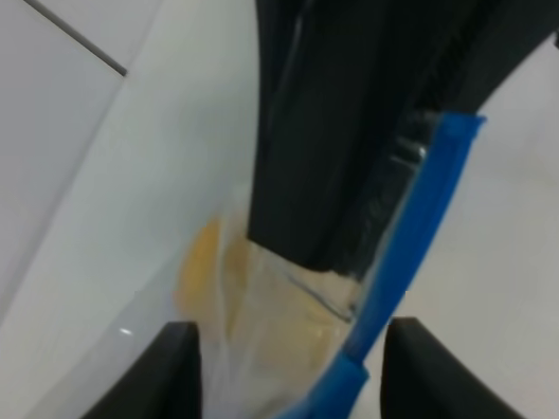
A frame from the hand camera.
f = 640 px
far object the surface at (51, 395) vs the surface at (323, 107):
the surface at (51, 395)
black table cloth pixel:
no black table cloth in view
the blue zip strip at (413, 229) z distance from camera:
3.8 inches
